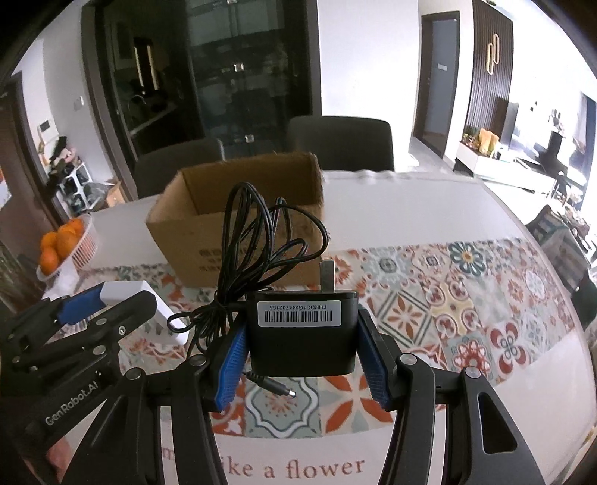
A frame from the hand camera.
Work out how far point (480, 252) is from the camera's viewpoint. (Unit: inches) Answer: 14.9 inches, roughly.
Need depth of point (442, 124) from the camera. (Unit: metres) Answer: 2.552 metres from the camera.
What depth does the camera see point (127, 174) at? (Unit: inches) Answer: Around 53.0 inches.
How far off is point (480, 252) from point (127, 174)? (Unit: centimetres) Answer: Close to 211.2 centimetres.
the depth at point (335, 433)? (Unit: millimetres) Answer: 209 millimetres from the camera.
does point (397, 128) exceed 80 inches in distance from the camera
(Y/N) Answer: N.
